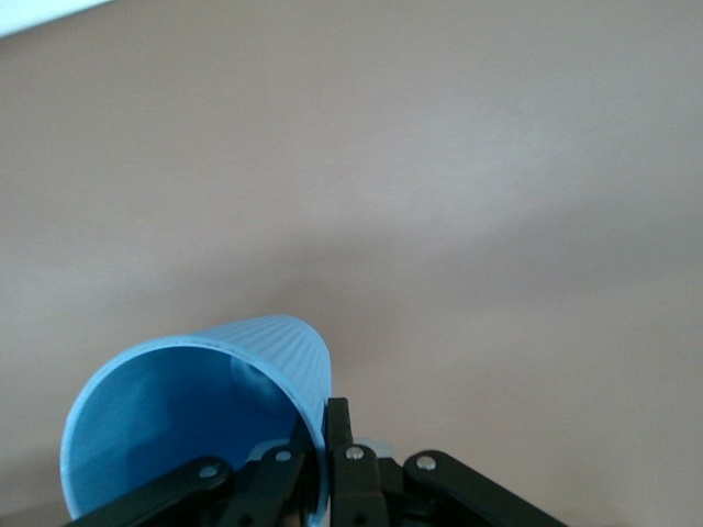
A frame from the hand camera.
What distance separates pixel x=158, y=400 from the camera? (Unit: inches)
Seen from the camera, pixel x=158, y=400 lies at a depth of 7.0in.

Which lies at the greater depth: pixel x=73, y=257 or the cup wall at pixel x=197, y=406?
Comparing pixel x=73, y=257 with the cup wall at pixel x=197, y=406, the object at greater depth is pixel x=73, y=257.

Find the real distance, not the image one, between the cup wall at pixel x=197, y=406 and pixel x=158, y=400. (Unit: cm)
Taking depth into account, the cup wall at pixel x=197, y=406 and pixel x=158, y=400 are 2.8cm apart.

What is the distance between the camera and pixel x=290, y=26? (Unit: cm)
The range from the camera to pixel x=290, y=26 is 37.1cm.

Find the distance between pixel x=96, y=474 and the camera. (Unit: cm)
Pixel x=96, y=474 sits 14.5cm from the camera.

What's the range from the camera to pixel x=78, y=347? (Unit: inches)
From the viewpoint of this photo, pixel x=78, y=347 is 16.6in away.

